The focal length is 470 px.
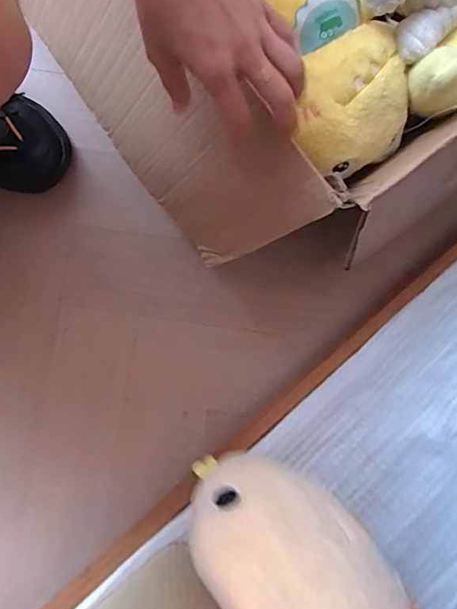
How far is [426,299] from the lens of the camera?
59.8 cm

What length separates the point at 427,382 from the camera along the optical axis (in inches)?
24.12

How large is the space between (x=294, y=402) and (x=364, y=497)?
123 mm

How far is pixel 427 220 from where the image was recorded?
24.32 inches

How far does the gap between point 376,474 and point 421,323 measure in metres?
0.174

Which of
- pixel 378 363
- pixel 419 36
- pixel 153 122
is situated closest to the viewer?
pixel 419 36

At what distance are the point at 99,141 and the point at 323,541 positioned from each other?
0.472m

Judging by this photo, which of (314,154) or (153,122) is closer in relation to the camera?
(314,154)

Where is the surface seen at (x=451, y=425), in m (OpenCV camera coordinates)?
(0.249, 0.121, 0.620)

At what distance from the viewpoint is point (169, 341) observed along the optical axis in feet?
2.039

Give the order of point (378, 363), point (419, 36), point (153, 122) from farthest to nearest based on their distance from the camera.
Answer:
point (378, 363) → point (153, 122) → point (419, 36)

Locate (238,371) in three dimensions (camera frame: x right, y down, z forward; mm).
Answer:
(9, 72, 635)

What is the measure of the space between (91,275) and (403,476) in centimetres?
42.6

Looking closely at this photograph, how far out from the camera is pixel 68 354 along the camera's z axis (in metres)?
0.616

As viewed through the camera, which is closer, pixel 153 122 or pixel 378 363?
pixel 153 122

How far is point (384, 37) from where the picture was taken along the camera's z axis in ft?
1.228

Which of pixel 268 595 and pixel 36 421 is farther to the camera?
pixel 36 421

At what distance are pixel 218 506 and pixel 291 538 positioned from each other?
0.196 ft

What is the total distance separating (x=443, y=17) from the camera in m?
0.378

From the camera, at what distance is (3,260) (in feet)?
1.899

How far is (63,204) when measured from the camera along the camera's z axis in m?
0.581

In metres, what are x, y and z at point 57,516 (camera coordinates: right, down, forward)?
(-0.203, 0.231, 0.613)

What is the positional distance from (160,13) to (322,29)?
16.3 centimetres
